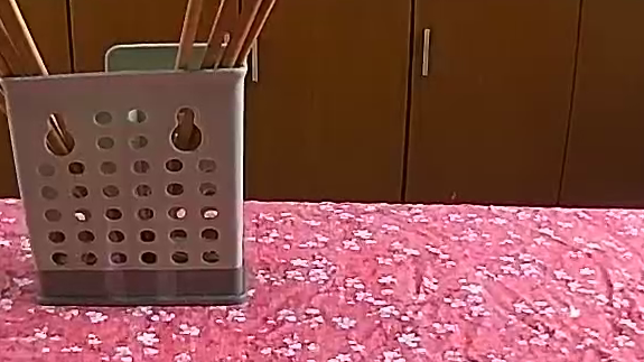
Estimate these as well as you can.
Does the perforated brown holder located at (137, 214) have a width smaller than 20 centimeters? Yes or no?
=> yes
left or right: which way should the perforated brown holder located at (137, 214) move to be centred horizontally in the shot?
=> right
